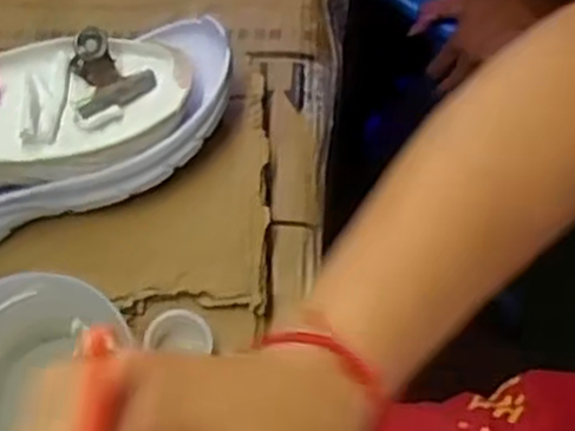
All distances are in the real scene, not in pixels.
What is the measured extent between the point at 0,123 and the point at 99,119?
0.055 metres

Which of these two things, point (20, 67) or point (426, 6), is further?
point (426, 6)

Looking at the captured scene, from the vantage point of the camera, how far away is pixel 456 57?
857mm

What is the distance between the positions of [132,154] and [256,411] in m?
0.317

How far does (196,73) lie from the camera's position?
0.519 m

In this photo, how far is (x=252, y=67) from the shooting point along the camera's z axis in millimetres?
561

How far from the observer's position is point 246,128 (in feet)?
1.759

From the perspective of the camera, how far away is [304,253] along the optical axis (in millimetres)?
516

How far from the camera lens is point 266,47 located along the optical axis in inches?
23.07

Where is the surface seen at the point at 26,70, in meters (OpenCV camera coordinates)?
(-0.153, -0.085, 0.508)

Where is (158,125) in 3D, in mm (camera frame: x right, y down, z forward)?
(-73, -51, 495)

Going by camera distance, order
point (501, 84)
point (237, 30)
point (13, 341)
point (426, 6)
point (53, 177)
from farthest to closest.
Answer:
point (426, 6) → point (237, 30) → point (53, 177) → point (13, 341) → point (501, 84)

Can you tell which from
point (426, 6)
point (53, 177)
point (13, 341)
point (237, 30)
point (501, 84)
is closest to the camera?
point (501, 84)

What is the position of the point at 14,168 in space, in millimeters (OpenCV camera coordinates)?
(-149, -26, 472)

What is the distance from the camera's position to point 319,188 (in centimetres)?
54.2

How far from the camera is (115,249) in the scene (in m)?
0.507

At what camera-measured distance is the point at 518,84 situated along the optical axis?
330 mm

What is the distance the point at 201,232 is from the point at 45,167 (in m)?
0.097

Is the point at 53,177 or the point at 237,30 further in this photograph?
the point at 237,30

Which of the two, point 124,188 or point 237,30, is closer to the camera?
point 124,188

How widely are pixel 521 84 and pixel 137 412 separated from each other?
0.686ft

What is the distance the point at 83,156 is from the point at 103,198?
3.1 centimetres

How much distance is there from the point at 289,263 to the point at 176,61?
0.137 meters
